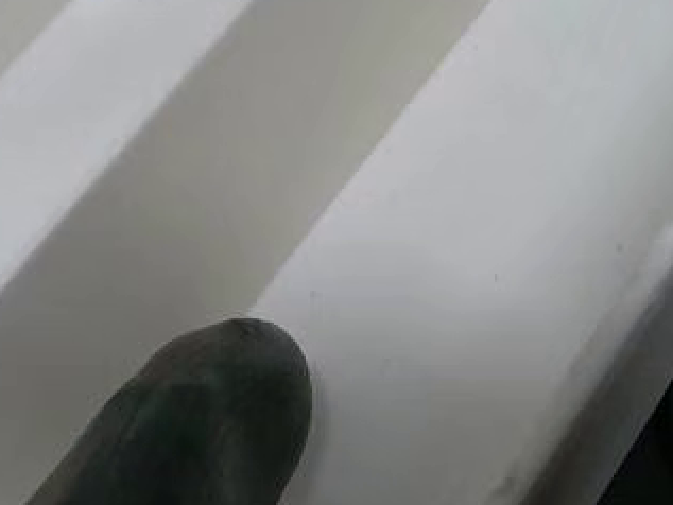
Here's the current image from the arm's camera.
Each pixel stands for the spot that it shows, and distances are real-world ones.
How far would I have to move to get from pixel column 387, row 162 to pixel column 561, row 419 in a straight line?
About 67 mm, straight-line.
How far does pixel column 461, row 255 lie from the point of view of this shot?
Roughly 123 mm from the viewpoint.
Kindly provide the distance between pixel column 461, row 255 and pixel column 514, row 285.
It comes to 11 mm.
